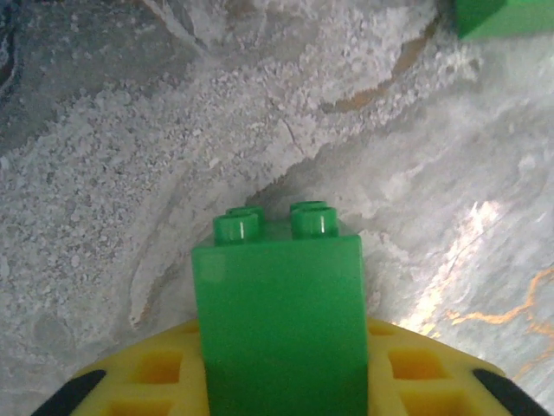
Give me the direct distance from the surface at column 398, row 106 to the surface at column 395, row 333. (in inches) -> About 2.3 in
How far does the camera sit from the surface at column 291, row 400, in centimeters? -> About 6.1 cm
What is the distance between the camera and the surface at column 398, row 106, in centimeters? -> About 9.2 cm
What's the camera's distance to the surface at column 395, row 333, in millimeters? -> About 78 mm
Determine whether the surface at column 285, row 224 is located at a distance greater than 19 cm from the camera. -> No
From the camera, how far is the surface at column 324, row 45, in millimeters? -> About 90 mm
